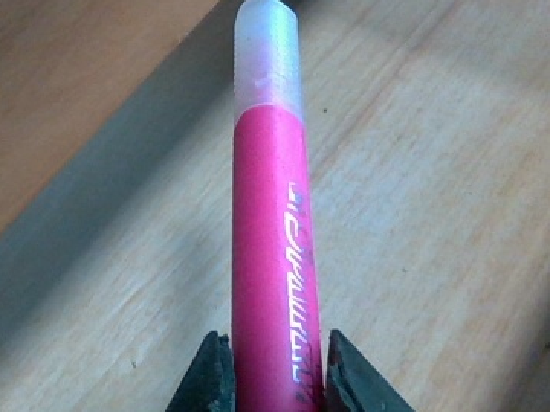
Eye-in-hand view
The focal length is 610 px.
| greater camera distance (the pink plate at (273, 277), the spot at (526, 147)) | not in the image |
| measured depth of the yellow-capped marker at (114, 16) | no yellow-capped marker visible |
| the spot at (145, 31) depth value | 0.160m |
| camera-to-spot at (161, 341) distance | 0.248m |
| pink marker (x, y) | (274, 309) |
